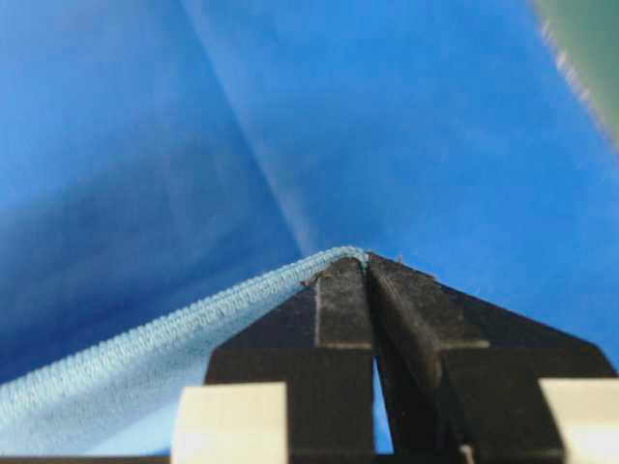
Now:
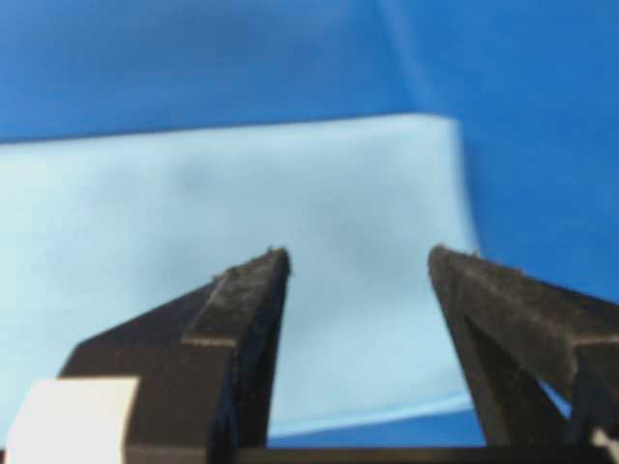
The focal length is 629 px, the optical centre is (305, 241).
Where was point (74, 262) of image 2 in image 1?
out of view
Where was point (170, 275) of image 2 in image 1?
out of view
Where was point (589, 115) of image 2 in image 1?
[341, 21]
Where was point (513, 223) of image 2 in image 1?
[277, 154]
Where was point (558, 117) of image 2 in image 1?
[310, 30]
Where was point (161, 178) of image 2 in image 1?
out of view
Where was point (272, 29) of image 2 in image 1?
out of view
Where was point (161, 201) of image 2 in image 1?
out of view
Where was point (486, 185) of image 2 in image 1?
[246, 119]
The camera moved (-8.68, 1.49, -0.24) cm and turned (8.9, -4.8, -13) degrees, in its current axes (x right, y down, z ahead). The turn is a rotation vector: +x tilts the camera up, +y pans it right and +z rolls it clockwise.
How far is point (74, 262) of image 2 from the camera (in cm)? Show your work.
Match in image 1: out of view, so can't triangulate
Estimated depth ≈ 27.6 cm
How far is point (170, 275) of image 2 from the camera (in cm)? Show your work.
Match in image 1: out of view, so can't triangulate
Estimated depth ≈ 28.3 cm
